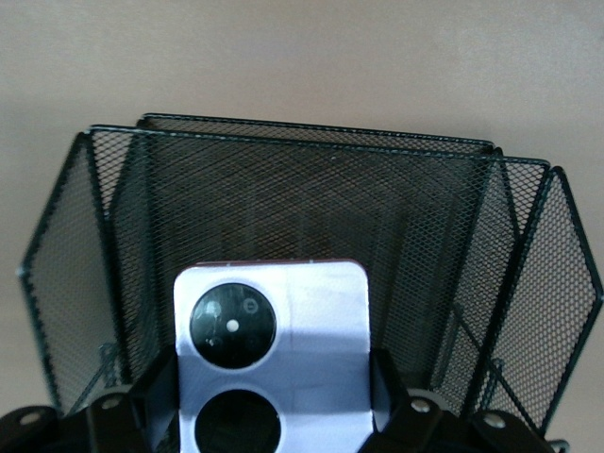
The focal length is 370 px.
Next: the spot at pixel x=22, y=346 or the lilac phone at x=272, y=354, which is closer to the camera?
the lilac phone at x=272, y=354
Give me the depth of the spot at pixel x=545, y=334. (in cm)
~19.1 cm
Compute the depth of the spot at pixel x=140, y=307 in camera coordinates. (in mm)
~255 mm
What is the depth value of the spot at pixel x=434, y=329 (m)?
~0.310 m
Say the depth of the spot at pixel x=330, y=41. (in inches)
~9.0 in
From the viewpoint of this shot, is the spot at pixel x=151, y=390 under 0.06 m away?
no
